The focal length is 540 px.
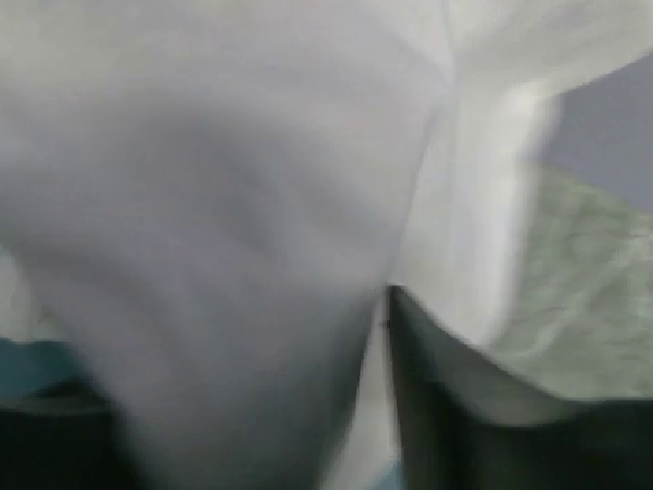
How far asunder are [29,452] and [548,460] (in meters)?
0.049

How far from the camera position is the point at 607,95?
32.7cm

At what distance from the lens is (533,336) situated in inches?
14.24

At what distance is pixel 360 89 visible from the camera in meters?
0.218

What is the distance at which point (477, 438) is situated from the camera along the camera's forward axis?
0.067 metres

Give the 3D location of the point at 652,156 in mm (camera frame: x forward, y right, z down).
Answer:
(361, 226, -61)

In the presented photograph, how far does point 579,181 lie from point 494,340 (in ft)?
0.434

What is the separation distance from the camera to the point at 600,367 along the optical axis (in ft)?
1.266

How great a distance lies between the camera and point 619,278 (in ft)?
1.288

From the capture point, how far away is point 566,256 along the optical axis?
0.372m

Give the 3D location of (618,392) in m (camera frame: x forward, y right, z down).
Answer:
(0.393, 0.217, 0.110)

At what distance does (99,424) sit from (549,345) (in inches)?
13.95

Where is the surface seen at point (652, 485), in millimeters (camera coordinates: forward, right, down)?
(35, 22, 16)

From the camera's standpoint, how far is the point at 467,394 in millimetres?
79

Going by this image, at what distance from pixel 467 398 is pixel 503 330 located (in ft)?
0.964

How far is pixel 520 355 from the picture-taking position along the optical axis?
1.175 feet
